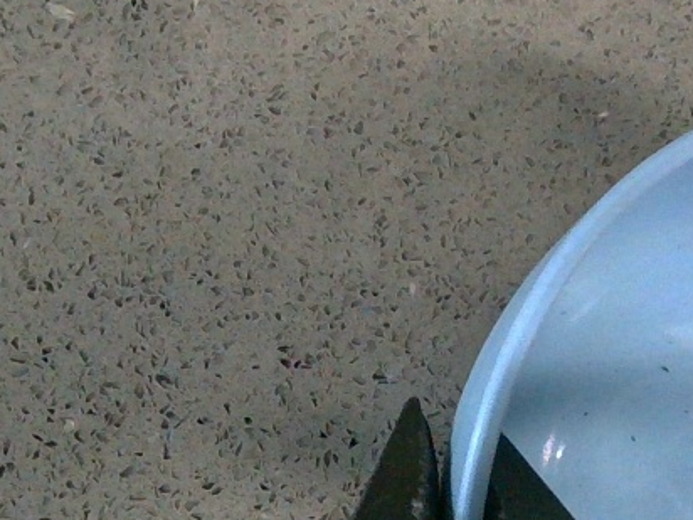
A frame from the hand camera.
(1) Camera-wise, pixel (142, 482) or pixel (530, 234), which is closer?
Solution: In this photo, of pixel (142, 482) and pixel (530, 234), the one closer to the camera is pixel (142, 482).
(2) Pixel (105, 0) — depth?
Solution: In this image, the depth of pixel (105, 0) is roughly 182 mm.
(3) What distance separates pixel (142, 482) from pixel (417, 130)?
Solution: distance from pixel (142, 482) to pixel (417, 130) is roughly 110 mm
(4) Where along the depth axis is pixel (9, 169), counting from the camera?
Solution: Pixel (9, 169) appears at a camera distance of 167 mm.
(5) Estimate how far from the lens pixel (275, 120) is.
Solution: The range from the camera to pixel (275, 120) is 176 mm.
